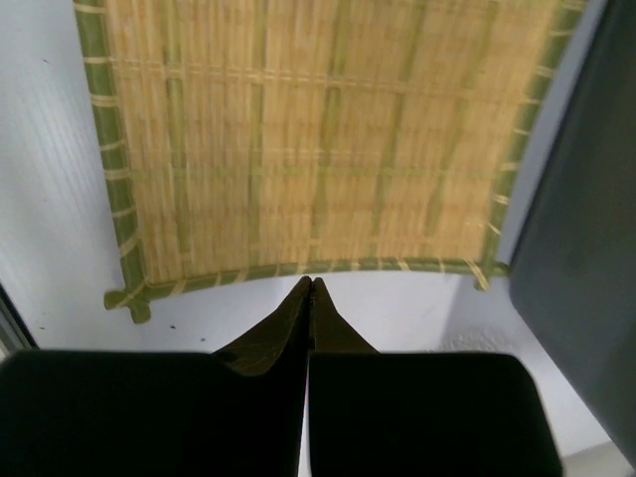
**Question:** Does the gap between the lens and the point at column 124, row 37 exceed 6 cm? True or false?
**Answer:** true

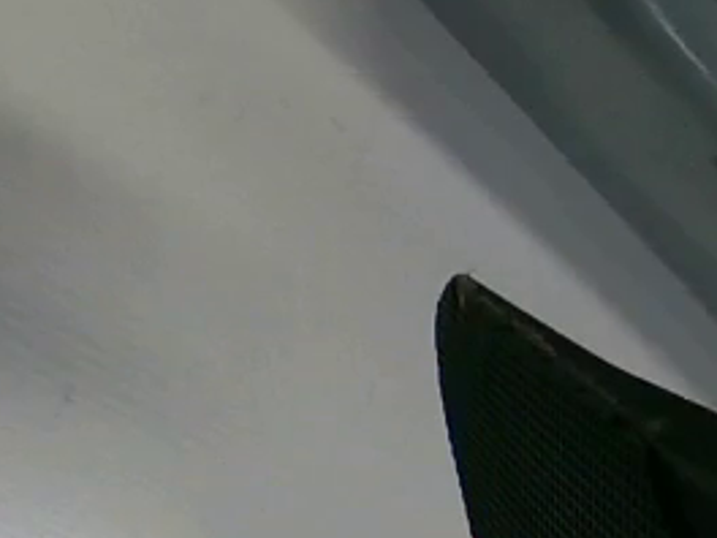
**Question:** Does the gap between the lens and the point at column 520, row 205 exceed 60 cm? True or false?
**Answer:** false

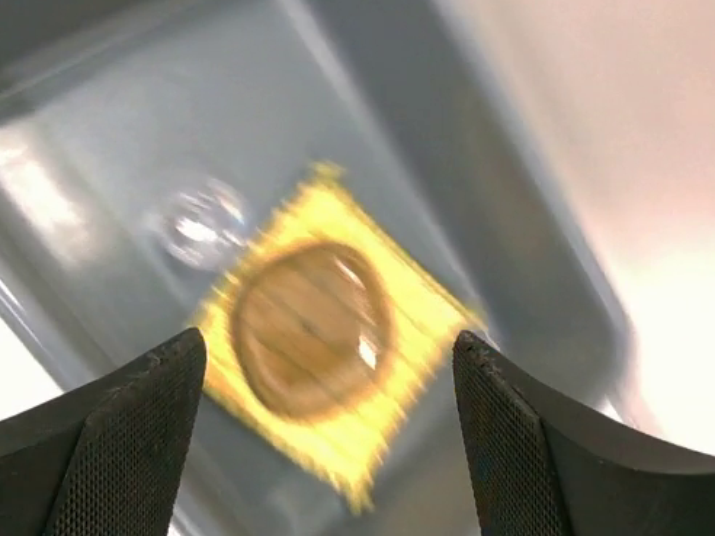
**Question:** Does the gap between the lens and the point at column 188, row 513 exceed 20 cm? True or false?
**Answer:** true

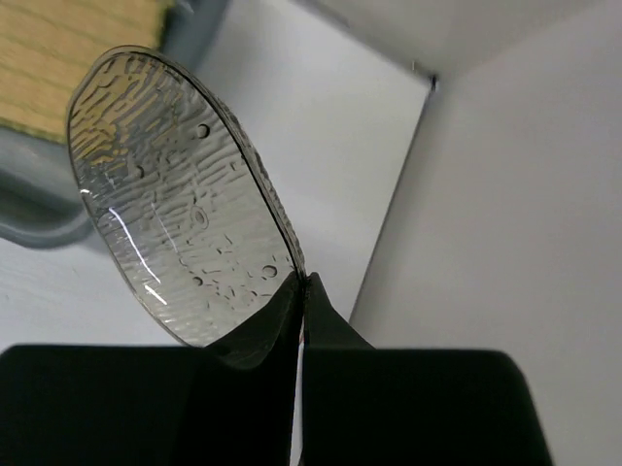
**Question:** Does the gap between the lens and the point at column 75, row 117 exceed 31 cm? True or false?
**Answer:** false

